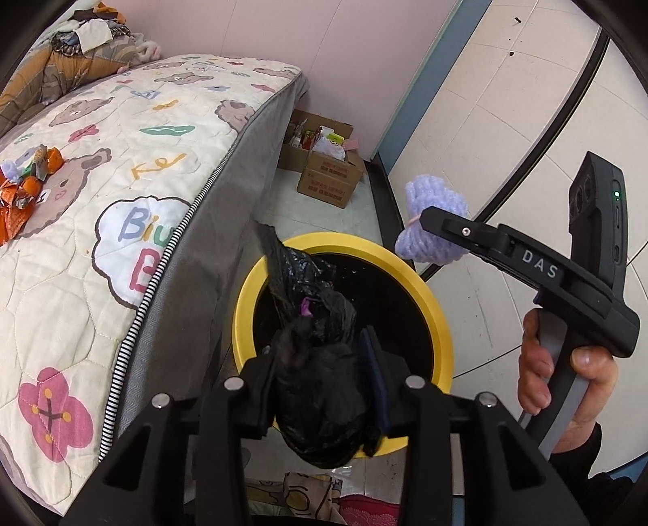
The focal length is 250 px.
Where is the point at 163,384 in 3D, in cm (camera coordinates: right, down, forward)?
(-15.9, 10.8, 19.1)

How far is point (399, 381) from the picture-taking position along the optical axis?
0.08 metres

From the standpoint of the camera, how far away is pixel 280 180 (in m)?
1.29

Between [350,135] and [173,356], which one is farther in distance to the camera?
[350,135]

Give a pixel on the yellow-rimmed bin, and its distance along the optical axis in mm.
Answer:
(440,320), 321 mm

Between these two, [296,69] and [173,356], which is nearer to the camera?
[173,356]

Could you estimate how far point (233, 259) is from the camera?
0.49 metres

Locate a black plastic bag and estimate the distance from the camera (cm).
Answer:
(320, 389), 7.3 cm

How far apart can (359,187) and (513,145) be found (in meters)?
1.11

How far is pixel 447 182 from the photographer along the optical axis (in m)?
0.82

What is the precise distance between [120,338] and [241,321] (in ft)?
0.39

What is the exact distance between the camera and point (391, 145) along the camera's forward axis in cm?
138.2

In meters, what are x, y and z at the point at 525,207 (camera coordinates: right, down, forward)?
(0.530, -0.180, 0.479)

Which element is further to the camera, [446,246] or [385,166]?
[385,166]

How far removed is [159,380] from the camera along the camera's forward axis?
0.606 feet

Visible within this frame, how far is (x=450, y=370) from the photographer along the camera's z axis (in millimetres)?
279

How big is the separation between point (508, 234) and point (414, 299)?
253 mm

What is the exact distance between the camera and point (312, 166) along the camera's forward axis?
3.792 ft

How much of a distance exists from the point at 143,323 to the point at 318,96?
1637 mm
